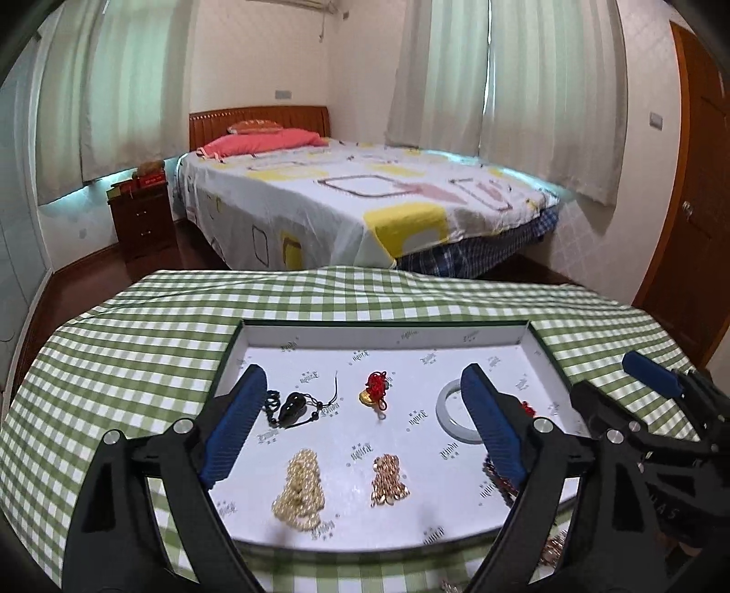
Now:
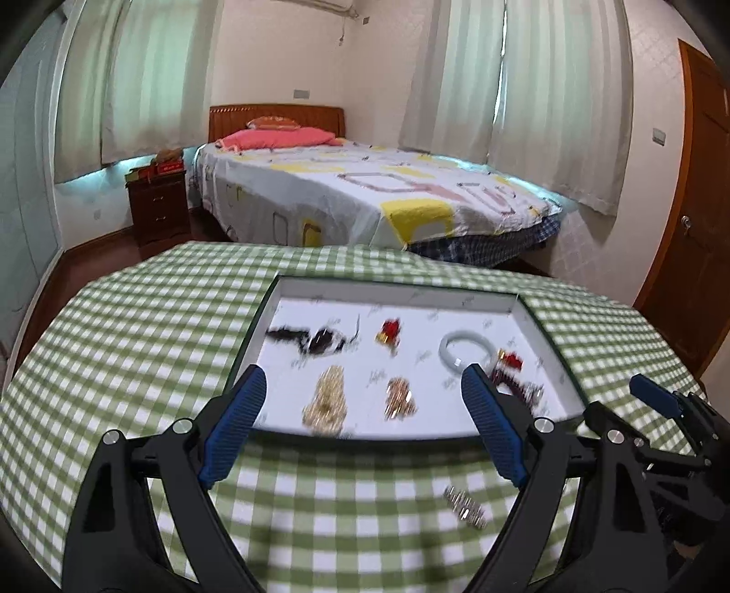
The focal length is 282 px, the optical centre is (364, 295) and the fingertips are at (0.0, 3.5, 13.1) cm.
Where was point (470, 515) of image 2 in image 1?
out of view
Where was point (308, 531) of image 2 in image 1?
out of view
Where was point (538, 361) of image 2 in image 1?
[552, 405]
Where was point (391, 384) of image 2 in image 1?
[377, 464]
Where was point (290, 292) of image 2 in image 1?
[258, 339]
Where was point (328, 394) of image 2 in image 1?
[300, 486]
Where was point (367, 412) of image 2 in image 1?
[349, 499]
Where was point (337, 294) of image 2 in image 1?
[313, 341]
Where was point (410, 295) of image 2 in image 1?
[401, 335]
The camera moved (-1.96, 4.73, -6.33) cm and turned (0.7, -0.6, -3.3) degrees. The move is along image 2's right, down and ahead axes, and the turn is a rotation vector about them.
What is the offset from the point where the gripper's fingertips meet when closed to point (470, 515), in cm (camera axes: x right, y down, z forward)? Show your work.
Match in image 1: out of view, so can't triangulate
Depth ≈ 14.4 cm
Right of the camera ≈ 7.6 cm
Down from the camera ≈ 15.7 cm
From the fingertips = (right, down, depth) - fingertips = (7.6, 15.7, 14.4) - (0.0, 3.5, 13.1) = (7.6, 12.2, 1.3) cm
Would the fingertips close on that exact spot? no
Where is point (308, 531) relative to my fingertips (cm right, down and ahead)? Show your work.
Match in image 1: out of view, so can't triangulate
Depth ≈ 13.3 cm
Right of the camera ≈ -3.7 cm
Down from the camera ≈ 15.5 cm
From the fingertips = (right, down, depth) - fingertips = (-3.7, 15.5, 13.3) - (0.0, 3.5, 13.1) = (-3.7, 12.0, 0.2) cm
Would the fingertips close on that exact spot? no
